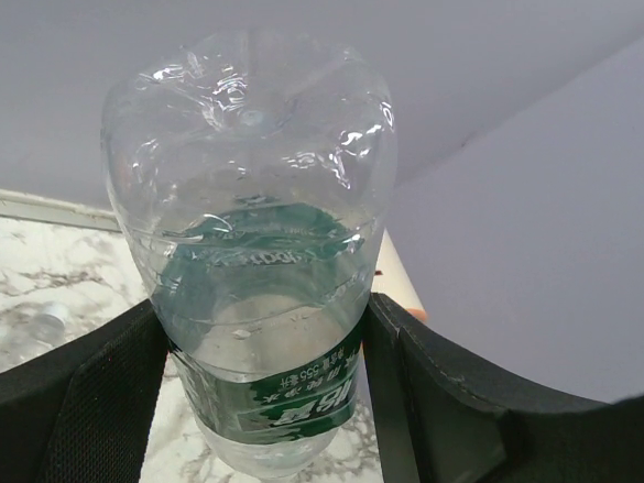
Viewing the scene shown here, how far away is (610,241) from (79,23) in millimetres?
819

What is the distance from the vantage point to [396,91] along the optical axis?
0.671 metres

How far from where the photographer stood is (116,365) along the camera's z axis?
0.317 feet

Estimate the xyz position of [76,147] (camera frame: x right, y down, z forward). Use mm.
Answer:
(-281, -107, 526)

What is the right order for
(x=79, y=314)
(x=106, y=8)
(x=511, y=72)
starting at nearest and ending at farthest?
1. (x=106, y=8)
2. (x=79, y=314)
3. (x=511, y=72)

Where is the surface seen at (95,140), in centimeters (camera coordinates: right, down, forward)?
(-25.9, -11.6, 52.7)

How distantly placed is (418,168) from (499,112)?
17.5 cm

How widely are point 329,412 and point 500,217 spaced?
0.833m

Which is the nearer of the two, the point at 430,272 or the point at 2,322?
the point at 2,322

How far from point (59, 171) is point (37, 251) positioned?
99 millimetres

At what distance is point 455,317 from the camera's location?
924 mm

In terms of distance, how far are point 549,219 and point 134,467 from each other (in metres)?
0.876

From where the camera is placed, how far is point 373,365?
13.2 centimetres

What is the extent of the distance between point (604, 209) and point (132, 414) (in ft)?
2.895

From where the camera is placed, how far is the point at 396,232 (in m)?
1.003

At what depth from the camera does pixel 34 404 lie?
0.066 m

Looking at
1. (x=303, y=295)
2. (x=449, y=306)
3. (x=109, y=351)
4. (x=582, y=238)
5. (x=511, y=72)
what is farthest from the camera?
(x=449, y=306)

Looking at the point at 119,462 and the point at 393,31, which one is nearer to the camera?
the point at 119,462

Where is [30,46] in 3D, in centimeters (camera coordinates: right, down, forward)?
(-25.2, -16.8, 39.2)

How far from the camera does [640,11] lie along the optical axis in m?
0.736

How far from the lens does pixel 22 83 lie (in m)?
0.422

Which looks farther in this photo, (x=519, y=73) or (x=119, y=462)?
(x=519, y=73)

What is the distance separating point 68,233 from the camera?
0.582 metres
